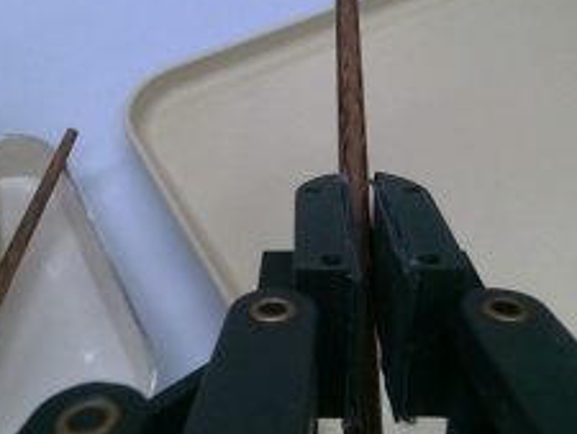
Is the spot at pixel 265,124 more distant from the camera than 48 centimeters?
no

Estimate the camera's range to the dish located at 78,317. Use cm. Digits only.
19.8

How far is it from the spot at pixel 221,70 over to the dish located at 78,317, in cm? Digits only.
14.0

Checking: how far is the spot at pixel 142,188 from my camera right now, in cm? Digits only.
23.6

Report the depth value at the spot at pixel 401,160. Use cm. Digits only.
24.0

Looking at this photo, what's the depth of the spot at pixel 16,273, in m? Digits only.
0.210

